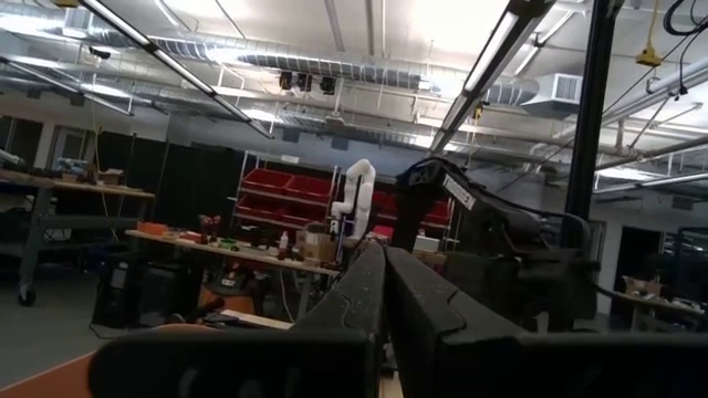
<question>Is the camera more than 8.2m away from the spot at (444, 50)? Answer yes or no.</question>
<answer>no</answer>
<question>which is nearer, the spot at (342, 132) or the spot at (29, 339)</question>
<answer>the spot at (29, 339)</answer>
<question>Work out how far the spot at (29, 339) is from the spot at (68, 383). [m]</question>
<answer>around 2.60m</answer>
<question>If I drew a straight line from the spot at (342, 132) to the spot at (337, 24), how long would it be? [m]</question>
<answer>around 1.84m</answer>
